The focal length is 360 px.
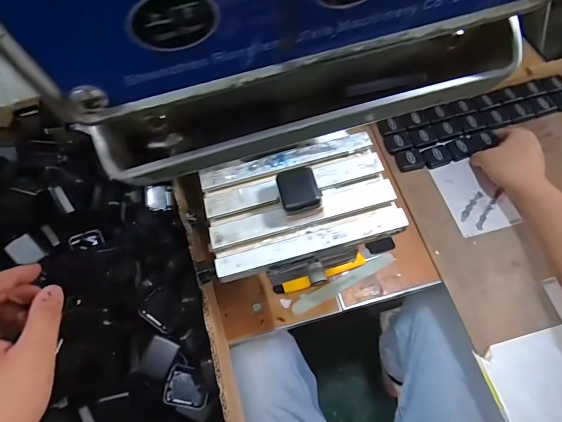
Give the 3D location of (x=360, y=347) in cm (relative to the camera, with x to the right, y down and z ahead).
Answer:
(24.4, 41.7, 107.7)

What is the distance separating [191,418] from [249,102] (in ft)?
1.22

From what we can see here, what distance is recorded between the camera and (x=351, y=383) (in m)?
1.06

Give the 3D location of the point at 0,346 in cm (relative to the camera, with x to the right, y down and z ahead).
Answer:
(-21.1, 10.2, 27.1)

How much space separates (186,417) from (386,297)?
0.32 metres

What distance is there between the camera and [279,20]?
102 millimetres

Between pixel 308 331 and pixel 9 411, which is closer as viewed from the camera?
pixel 9 411

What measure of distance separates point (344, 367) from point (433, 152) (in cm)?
74.7

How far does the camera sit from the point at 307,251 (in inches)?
13.51

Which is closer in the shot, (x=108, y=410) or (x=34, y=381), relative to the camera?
(x=34, y=381)

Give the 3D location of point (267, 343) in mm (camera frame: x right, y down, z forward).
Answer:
(-20, 211, 565)

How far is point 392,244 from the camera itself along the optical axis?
0.57 m

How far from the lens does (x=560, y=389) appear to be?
44.9 cm

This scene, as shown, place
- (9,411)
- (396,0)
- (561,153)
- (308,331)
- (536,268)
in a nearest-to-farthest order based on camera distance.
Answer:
(396,0) → (9,411) → (536,268) → (561,153) → (308,331)

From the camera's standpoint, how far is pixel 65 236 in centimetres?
45.9

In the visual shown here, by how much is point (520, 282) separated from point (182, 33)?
23.13 inches

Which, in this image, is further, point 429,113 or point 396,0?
point 429,113

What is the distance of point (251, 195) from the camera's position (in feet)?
1.22

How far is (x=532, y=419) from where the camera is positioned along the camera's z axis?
0.44 m

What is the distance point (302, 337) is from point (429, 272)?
2.219ft

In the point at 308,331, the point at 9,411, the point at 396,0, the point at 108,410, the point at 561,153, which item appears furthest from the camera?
the point at 308,331

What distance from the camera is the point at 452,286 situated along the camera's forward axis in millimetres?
525

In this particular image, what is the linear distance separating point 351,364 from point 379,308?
18.8 centimetres
